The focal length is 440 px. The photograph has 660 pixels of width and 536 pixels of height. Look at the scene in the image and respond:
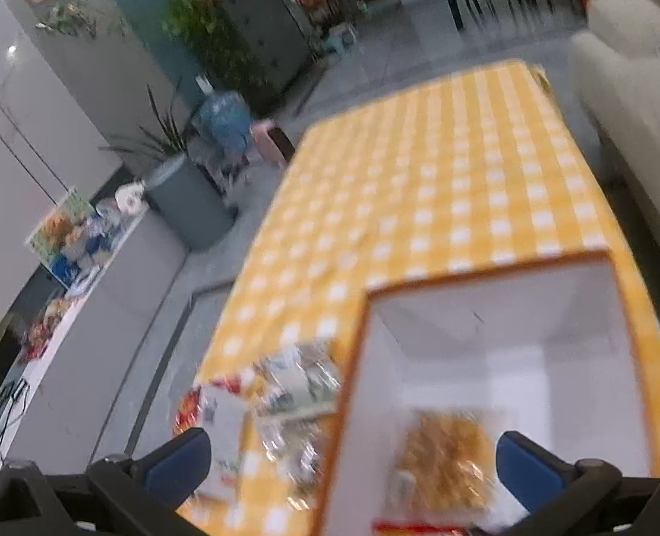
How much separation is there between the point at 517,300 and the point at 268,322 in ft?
1.23

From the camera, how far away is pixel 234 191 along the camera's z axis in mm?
2308

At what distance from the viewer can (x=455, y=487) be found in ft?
1.00

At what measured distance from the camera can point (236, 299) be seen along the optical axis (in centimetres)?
71.8

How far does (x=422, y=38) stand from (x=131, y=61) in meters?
2.12

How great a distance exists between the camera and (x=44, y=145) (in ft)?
5.48

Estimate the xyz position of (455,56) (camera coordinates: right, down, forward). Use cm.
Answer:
(74.3, -132.7, 244.5)

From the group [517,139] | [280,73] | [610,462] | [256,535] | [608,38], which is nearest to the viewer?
[610,462]

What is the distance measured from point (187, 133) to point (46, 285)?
4.472 ft

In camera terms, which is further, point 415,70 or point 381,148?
point 415,70

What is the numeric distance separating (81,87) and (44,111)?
285mm

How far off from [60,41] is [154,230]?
4.080ft

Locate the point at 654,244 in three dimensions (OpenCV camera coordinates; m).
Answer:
(0.785, -0.085, 0.874)

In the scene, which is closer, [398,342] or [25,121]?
[398,342]

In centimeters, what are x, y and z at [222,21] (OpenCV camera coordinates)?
(-75.9, -173.7, 269.6)

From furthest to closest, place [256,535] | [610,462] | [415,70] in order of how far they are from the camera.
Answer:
[415,70]
[256,535]
[610,462]

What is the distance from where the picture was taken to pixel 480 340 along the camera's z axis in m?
0.40

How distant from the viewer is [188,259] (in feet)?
6.50

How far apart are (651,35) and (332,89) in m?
2.45

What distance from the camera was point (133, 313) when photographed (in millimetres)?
1654

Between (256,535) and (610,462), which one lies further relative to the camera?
(256,535)

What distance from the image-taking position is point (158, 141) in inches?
84.75

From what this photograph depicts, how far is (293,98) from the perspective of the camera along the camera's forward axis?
3.28 meters
